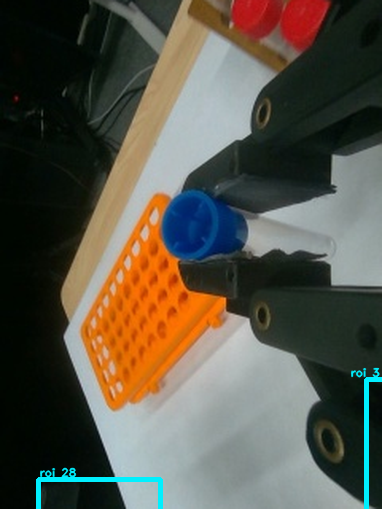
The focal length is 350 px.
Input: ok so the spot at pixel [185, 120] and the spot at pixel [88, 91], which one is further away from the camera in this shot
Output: the spot at pixel [88, 91]
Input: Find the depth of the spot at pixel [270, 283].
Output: 6.6 cm
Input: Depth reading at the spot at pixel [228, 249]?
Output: 7.7 cm
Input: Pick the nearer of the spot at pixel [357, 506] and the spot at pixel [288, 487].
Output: the spot at pixel [357, 506]
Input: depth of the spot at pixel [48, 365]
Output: 120.5 cm
